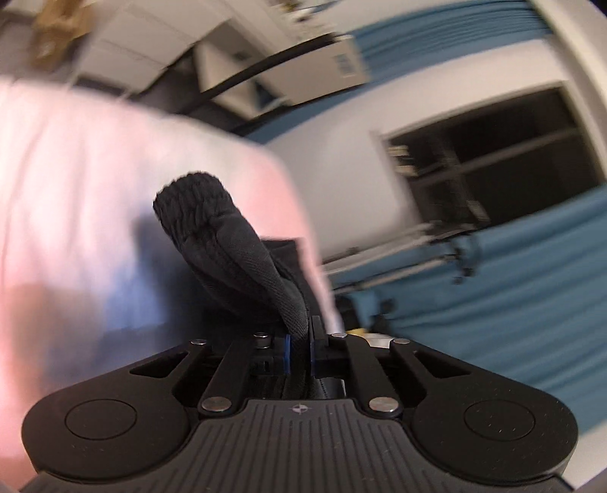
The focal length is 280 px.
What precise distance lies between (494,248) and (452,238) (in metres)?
0.373

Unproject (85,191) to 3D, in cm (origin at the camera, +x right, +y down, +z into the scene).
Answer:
(-20.4, -6.2, 21.3)

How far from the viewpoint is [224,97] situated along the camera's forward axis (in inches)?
37.06

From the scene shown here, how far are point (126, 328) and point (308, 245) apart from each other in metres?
0.414

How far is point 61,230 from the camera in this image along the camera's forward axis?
0.183m

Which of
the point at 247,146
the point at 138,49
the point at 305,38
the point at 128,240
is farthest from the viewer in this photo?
the point at 305,38

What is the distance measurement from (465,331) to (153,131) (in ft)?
5.304

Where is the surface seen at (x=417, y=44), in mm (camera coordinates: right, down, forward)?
(692, -1218, 1198)

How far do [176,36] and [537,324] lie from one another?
2146 millimetres

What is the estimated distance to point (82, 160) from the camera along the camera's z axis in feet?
0.695

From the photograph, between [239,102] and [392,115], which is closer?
[239,102]

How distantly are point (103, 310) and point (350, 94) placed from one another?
1.688 meters

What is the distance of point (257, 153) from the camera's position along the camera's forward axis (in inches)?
21.07

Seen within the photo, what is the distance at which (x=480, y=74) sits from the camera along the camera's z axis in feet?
3.790

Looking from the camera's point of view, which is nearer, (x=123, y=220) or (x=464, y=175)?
(x=123, y=220)

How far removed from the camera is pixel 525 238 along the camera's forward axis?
1124 mm

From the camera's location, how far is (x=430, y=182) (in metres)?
1.485

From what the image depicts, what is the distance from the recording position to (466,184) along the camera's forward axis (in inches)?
54.76

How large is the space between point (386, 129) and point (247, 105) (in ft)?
2.694

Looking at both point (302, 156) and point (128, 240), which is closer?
point (128, 240)

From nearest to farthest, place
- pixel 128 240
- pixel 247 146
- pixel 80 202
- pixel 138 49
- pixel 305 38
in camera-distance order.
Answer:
pixel 80 202
pixel 128 240
pixel 247 146
pixel 138 49
pixel 305 38

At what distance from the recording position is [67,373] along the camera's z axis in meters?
0.154

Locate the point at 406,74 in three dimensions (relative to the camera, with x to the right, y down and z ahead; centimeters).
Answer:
(64.4, -106.7, 134.2)
